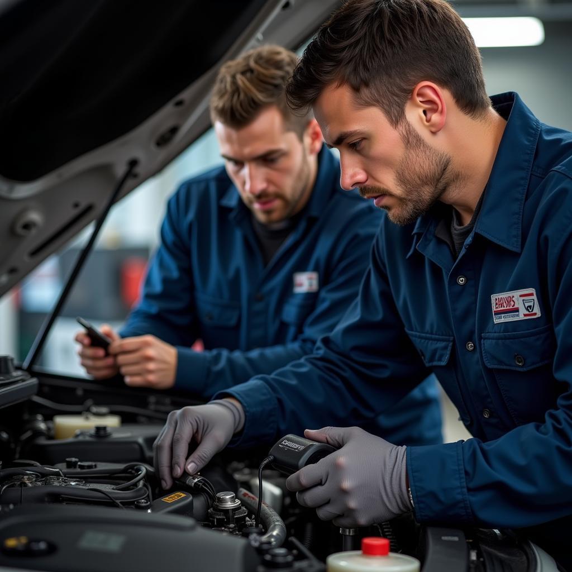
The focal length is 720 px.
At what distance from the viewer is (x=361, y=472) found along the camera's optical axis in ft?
3.26

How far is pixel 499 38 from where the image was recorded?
5.11 meters

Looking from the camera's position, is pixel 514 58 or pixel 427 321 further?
pixel 514 58

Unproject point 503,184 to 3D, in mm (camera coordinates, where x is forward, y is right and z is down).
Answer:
(1109, 335, -157)

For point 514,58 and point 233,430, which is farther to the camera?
point 514,58

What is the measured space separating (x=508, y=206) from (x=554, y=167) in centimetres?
9

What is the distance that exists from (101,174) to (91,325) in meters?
0.37

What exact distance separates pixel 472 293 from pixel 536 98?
5254mm

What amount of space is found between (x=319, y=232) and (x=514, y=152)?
716mm

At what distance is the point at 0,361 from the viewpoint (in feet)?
4.22

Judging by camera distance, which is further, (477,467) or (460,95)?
(460,95)

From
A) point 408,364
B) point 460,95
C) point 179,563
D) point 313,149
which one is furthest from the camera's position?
point 313,149

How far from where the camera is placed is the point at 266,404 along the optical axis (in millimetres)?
1306

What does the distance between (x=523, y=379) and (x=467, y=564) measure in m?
0.35

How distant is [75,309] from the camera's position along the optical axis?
5.72 meters

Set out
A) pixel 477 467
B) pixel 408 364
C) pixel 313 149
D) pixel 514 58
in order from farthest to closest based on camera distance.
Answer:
pixel 514 58, pixel 313 149, pixel 408 364, pixel 477 467

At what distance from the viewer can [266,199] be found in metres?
1.72

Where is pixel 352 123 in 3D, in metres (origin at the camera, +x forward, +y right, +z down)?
(1.10, 0.10, -0.25)

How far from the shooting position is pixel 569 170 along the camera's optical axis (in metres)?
1.04

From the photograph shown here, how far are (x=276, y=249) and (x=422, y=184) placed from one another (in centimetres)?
77

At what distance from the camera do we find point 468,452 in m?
0.96

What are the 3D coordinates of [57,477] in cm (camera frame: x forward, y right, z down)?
(105, -33, 28)

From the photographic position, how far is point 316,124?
1799 mm
